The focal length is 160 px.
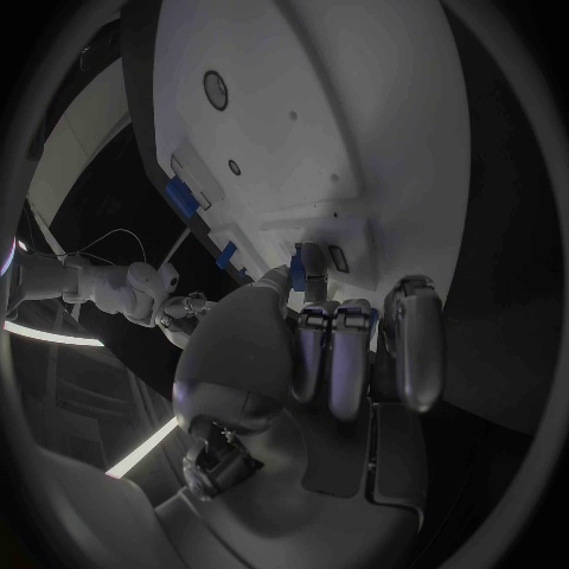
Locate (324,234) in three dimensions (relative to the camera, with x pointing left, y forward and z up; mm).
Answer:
(-26, 109, 29)

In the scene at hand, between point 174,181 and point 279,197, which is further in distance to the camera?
point 174,181

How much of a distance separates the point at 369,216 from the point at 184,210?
263 millimetres

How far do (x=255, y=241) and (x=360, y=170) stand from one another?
175mm

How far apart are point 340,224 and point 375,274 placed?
0.040 meters

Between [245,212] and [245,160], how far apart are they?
0.080 metres

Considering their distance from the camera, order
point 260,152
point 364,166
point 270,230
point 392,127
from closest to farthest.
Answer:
1. point 392,127
2. point 364,166
3. point 260,152
4. point 270,230

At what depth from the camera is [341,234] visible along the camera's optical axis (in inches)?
3.83

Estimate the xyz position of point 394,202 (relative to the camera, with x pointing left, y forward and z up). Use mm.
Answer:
(-54, 67, 34)

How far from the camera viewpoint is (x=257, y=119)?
2.73 inches

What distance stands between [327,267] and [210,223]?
0.262 m

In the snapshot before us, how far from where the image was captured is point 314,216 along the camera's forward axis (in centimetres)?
11.4

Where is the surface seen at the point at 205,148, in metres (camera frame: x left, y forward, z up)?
(0.076, 0.119, 0.102)

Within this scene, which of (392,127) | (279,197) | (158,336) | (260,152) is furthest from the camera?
(158,336)

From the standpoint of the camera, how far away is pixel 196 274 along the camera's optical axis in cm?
118.3

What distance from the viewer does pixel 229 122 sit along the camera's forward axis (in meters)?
0.080

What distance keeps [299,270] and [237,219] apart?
0.405 feet

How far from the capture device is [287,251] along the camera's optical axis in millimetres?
164

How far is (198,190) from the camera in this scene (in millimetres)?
160

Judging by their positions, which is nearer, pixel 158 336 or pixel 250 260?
pixel 250 260

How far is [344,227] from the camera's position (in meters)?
0.093

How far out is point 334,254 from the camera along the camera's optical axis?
0.117 m

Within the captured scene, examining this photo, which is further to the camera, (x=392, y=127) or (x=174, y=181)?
(x=174, y=181)
